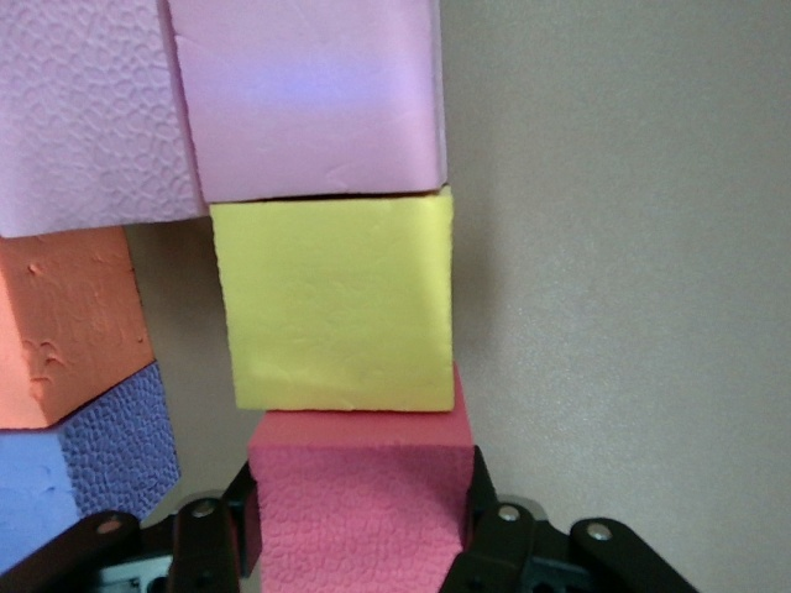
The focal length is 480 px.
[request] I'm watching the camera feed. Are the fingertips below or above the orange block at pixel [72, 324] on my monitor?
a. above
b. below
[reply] b. below
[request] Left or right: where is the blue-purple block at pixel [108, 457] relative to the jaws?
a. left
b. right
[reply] a. left
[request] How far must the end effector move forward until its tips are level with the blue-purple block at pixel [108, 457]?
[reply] 1.2 centimeters
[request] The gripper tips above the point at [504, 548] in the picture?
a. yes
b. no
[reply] a. yes
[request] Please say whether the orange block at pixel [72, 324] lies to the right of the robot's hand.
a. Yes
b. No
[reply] b. No
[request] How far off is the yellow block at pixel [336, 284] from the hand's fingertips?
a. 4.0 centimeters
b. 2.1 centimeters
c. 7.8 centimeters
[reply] c. 7.8 centimeters
